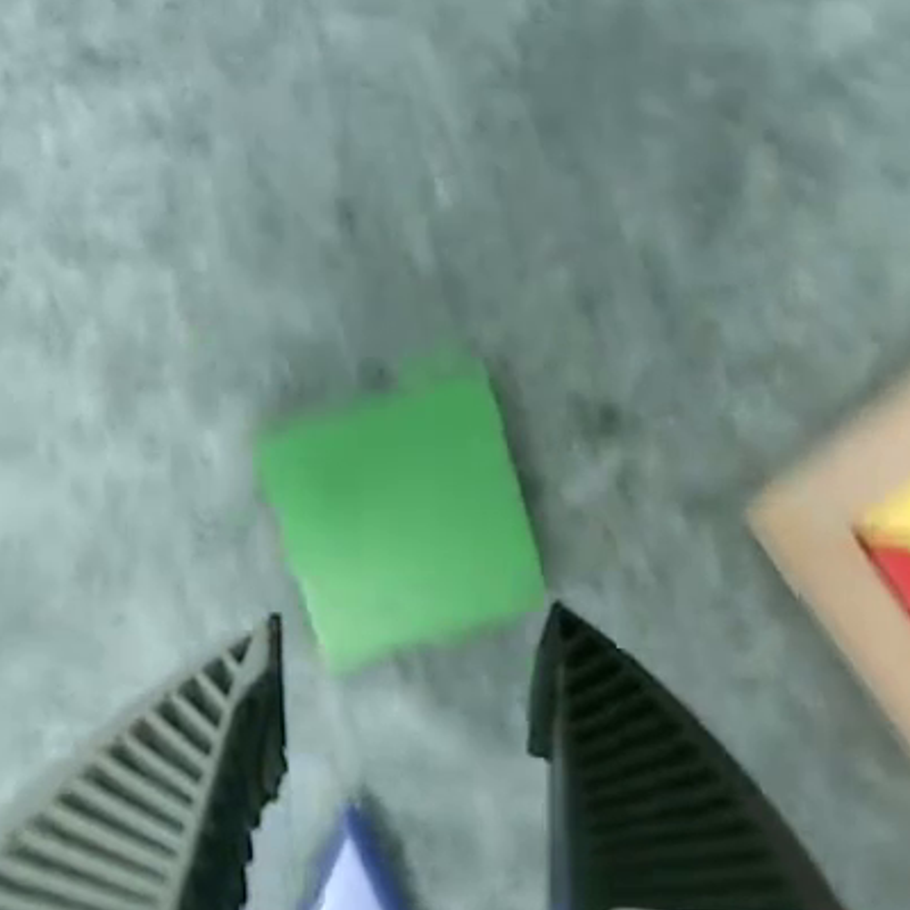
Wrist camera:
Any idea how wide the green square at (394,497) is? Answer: About 3.9 cm, judging by the image.
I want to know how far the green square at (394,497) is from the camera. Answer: Close to 16.7 cm.
